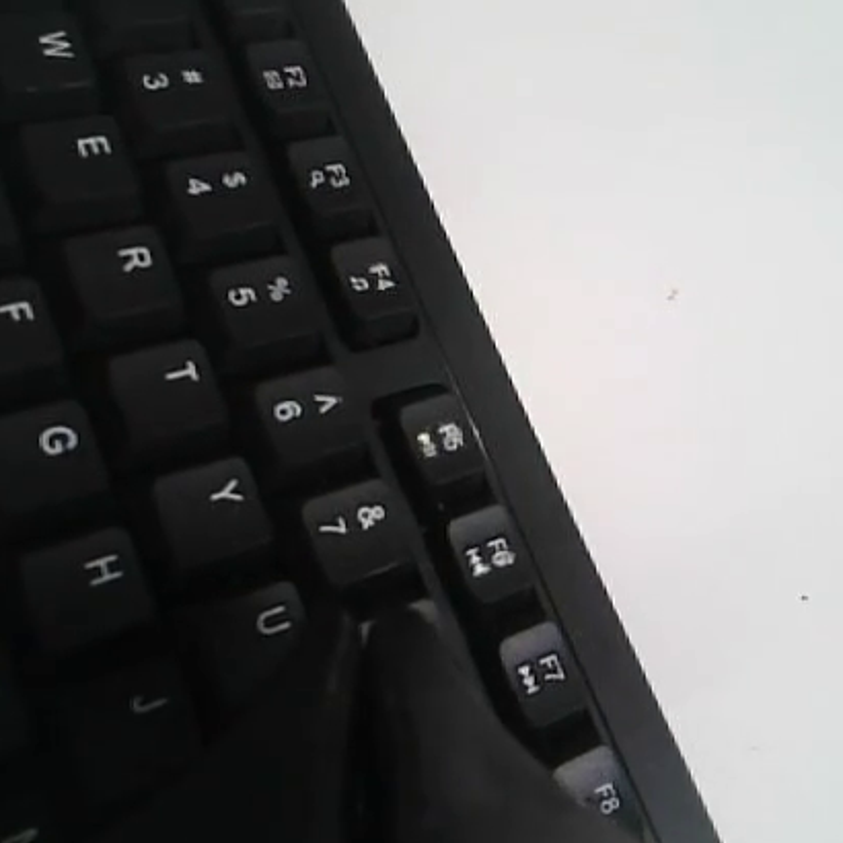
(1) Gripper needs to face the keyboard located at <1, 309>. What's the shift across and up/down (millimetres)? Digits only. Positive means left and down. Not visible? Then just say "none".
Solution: 49, -43
